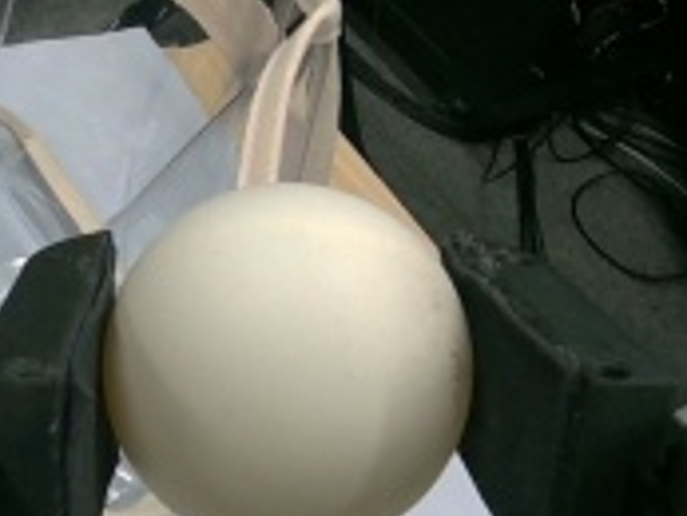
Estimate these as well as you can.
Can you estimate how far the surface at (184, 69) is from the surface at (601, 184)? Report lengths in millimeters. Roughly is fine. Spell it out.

One thousand three hundred sixty-three millimetres

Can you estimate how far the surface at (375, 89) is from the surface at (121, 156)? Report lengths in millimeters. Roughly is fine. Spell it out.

One thousand two hundred seventy-eight millimetres

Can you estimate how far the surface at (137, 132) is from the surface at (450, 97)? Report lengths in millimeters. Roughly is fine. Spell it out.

One thousand three hundred three millimetres

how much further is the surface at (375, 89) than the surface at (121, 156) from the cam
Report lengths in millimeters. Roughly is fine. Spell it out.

One thousand two hundred thirty-seven millimetres

